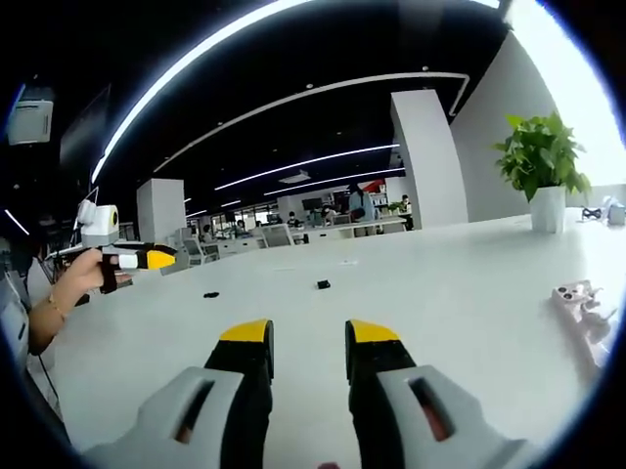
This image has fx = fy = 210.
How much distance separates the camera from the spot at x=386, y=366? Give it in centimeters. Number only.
6.1
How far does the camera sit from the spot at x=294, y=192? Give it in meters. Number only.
5.255
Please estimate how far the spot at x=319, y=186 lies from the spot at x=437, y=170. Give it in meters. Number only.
3.323
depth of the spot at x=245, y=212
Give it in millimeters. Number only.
5323
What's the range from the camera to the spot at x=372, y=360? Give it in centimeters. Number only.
6.7
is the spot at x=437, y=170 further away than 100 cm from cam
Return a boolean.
true
